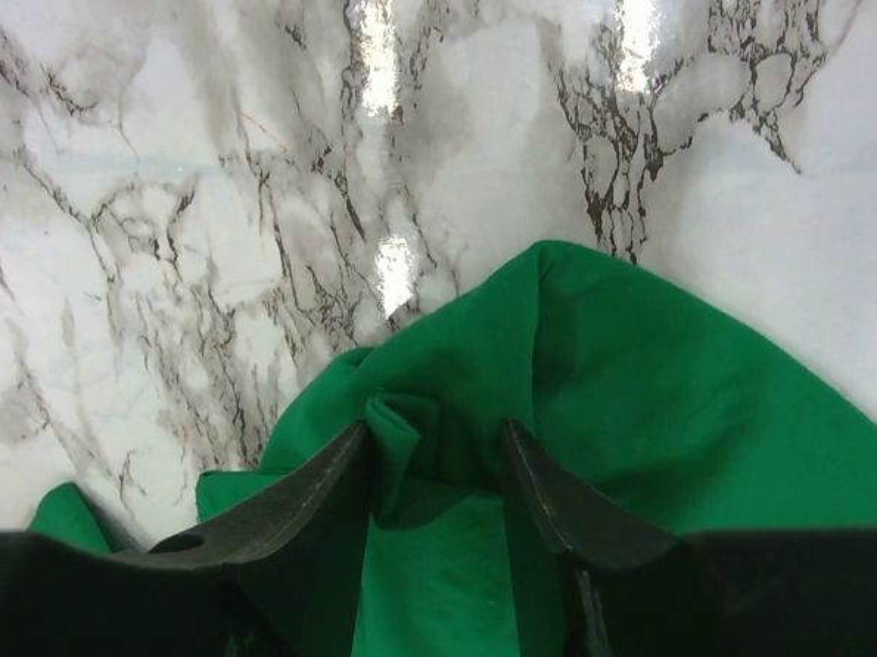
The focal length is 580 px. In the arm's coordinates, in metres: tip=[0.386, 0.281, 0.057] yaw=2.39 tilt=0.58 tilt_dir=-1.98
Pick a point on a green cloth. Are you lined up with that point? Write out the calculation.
Green cloth: pixel (666, 404)
Spot straight below the gripper: (438, 429)
Gap right in the image ≈ 0.060 m
Gap up in the image ≈ 0.002 m
Image right, in the arm's axes = (cos(yaw), sin(yaw)) = (cos(2.39), sin(2.39)) = (-0.731, 0.683)
Image up, in the arm's axes = (-sin(yaw), cos(yaw)) = (-0.683, -0.731)
Move = gap right · image right + gap up · image up = 0.060 · (-0.731, 0.683) + 0.002 · (-0.683, -0.731) = (-0.045, 0.040) m
New position = tip + move = (0.386, 0.281) + (-0.045, 0.040) = (0.341, 0.321) m
Distance to move = √((-0.045)² + 0.040²) = 0.060 m
Lined up (within 0.02 m)? 0.060 ≥ 0.02, so no
